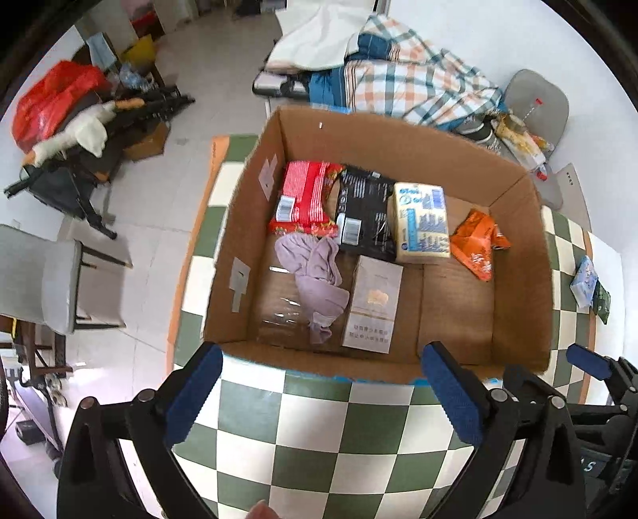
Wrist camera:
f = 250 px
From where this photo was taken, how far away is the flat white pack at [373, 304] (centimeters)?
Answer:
Estimated at 25.8 cm.
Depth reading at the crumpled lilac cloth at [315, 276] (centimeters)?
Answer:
About 23.4 cm from the camera.
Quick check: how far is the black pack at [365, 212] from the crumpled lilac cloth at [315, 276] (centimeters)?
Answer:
10.3 cm or so.
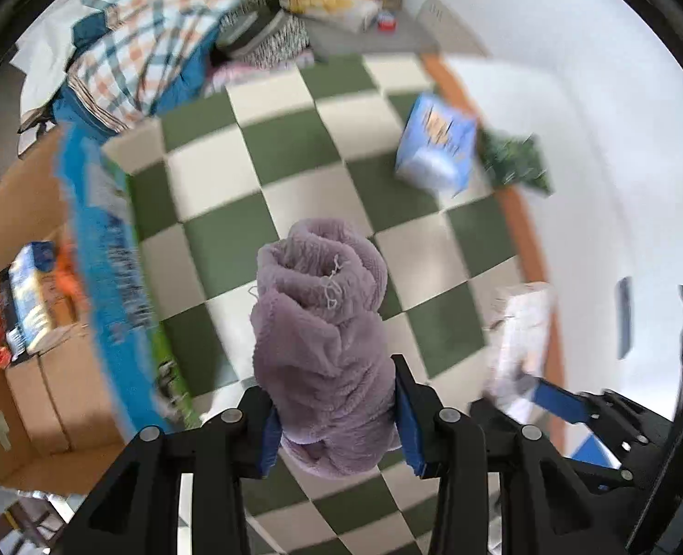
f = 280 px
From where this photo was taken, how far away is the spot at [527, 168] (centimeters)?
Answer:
Estimated at 25.2 cm.
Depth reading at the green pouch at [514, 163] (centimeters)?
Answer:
About 24.3 cm from the camera.
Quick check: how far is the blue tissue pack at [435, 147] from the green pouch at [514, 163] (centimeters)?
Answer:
9.5 cm or so.
